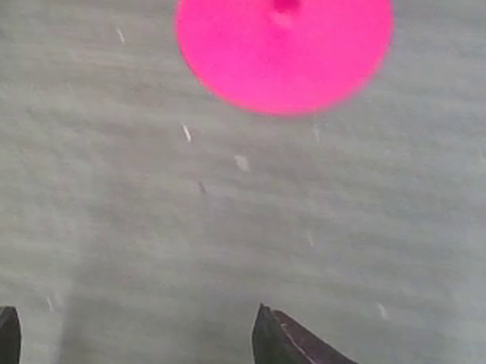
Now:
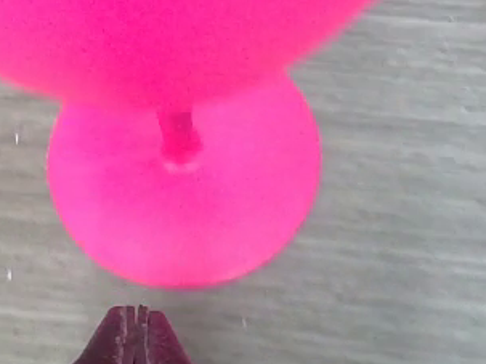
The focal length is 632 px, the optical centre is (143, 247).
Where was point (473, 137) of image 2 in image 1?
out of view
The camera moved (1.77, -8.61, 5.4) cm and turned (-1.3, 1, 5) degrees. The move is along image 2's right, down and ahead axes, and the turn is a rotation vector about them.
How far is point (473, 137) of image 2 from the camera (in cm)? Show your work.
Match in image 1: out of view, so can't triangulate
Depth ≈ 16.7 cm
